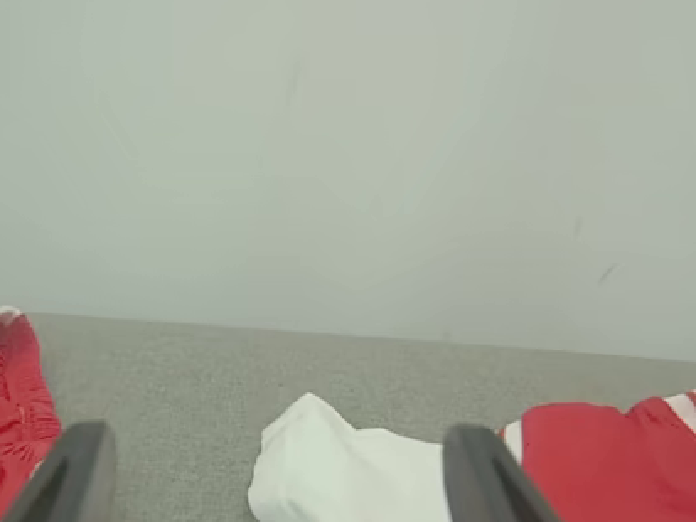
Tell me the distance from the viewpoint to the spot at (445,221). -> 66.9 centimetres
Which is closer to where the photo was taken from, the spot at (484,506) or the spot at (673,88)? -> the spot at (484,506)
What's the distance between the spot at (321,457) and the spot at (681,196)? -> 46.9 centimetres
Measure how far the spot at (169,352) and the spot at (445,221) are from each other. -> 30.0 centimetres
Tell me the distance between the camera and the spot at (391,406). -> 39.9 centimetres
